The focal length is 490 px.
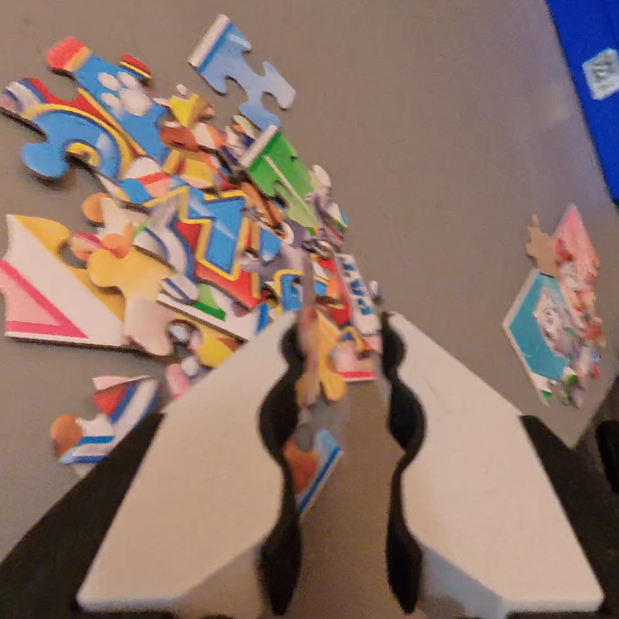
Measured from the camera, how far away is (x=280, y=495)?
0.248 feet

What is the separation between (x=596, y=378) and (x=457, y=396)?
369mm

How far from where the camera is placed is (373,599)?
0.177 meters

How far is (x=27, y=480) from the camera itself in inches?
4.83

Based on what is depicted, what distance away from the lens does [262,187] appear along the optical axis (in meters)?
0.189

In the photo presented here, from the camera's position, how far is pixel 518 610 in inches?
2.22

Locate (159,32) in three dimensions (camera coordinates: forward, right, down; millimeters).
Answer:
(194, -52, -95)

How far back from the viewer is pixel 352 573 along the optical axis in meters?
0.175

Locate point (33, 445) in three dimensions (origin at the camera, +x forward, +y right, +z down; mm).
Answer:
(126, -68, 35)

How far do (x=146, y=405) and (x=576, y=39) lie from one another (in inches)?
24.95

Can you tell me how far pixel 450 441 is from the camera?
85 mm

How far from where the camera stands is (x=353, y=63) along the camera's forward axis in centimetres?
27.4

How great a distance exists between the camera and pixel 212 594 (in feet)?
0.204

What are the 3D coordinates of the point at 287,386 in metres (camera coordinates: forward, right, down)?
(0.103, -0.004, 0.017)

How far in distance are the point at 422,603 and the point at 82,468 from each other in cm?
9.7
